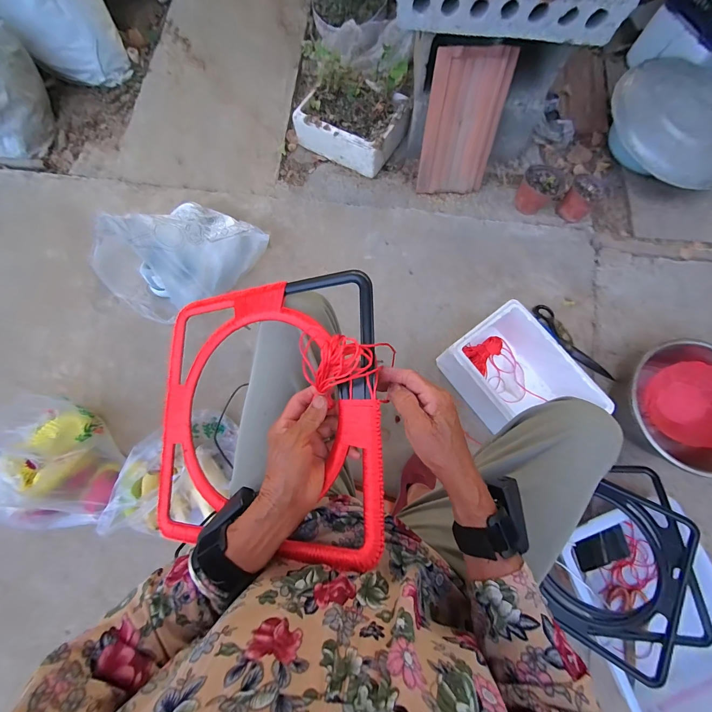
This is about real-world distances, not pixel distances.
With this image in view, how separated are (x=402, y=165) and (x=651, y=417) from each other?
1.052m

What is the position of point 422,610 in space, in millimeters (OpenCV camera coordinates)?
(65, 249, 310)

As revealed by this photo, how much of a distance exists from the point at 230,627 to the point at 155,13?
1.937m

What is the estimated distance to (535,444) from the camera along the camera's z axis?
1.428 feet

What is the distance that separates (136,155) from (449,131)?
1.022 meters

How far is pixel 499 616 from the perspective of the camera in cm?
27.7

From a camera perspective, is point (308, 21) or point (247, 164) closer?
point (247, 164)

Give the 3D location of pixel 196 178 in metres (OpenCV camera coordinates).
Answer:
(-0.526, -0.586, 1.046)

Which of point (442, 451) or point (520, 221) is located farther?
point (520, 221)

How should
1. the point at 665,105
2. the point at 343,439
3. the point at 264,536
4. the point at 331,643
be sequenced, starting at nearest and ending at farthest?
the point at 331,643 < the point at 264,536 < the point at 343,439 < the point at 665,105

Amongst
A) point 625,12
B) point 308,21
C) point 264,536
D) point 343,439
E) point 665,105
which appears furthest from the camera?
point 308,21

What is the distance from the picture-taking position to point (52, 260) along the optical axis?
3.183 feet

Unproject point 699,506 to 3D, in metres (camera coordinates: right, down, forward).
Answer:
(0.878, 0.385, 0.810)

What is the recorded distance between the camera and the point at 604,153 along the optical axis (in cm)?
113.9

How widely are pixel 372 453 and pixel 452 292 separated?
0.701m

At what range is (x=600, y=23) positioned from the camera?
68.5 centimetres

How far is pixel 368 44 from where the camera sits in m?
1.109

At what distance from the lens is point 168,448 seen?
0.458 m

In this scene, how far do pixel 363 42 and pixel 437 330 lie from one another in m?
1.055

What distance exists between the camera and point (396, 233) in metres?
0.976

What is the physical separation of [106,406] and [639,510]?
1.329 meters

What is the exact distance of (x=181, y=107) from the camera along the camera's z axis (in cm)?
109.5

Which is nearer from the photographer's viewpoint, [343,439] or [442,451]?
[442,451]
